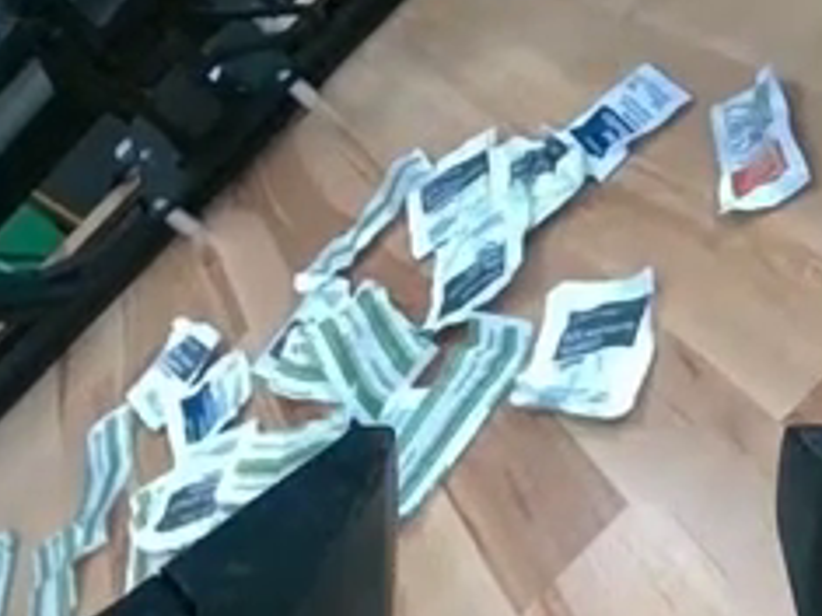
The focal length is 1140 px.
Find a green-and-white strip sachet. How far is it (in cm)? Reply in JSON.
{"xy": [372, 348], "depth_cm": 44.8}
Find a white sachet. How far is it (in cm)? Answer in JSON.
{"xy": [582, 379], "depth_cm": 35.5}
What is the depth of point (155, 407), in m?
0.551
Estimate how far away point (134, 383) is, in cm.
59.6
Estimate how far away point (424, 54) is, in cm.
61.7
